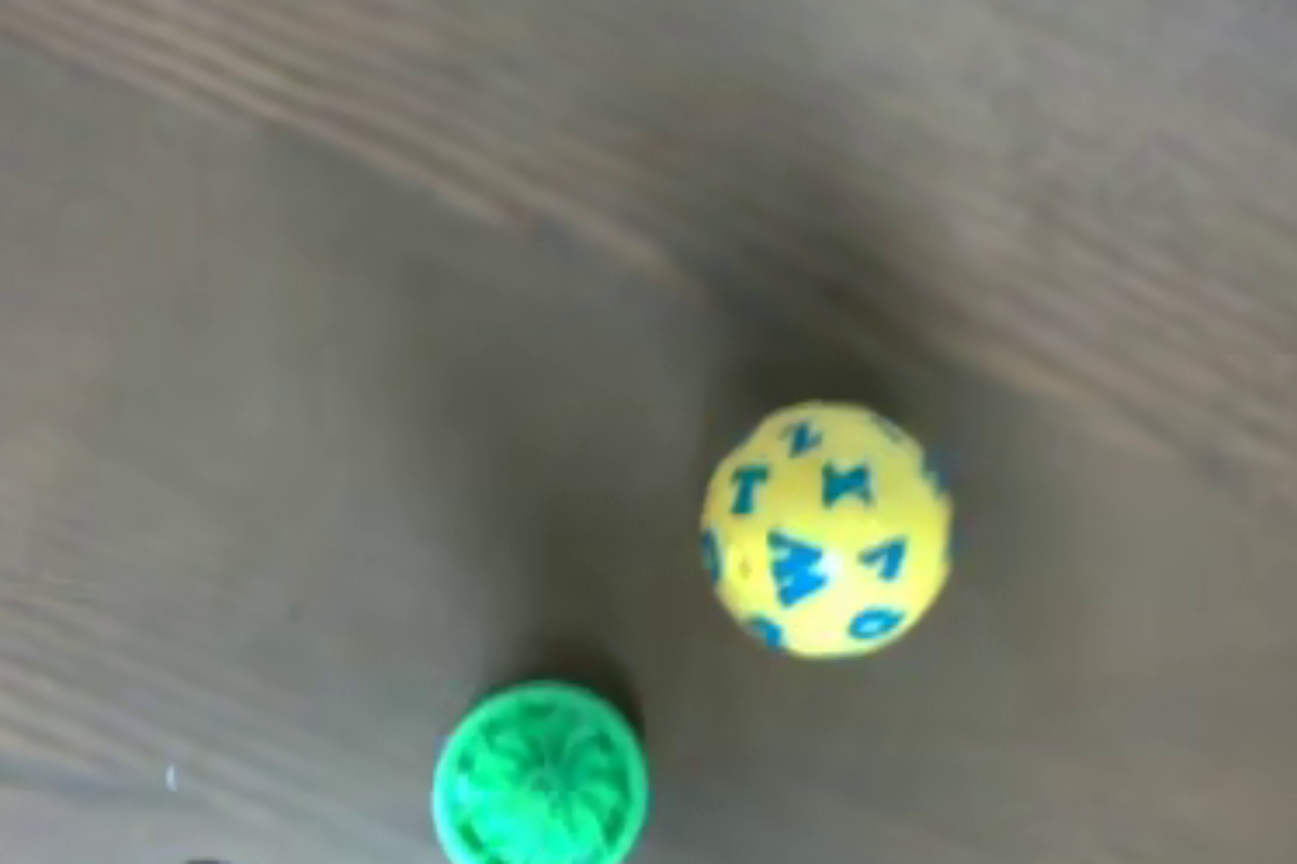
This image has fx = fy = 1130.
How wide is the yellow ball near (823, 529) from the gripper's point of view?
About 0.061m.
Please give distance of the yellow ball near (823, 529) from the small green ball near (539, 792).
I'd say 0.093m.
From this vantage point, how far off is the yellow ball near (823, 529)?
Around 0.263m.
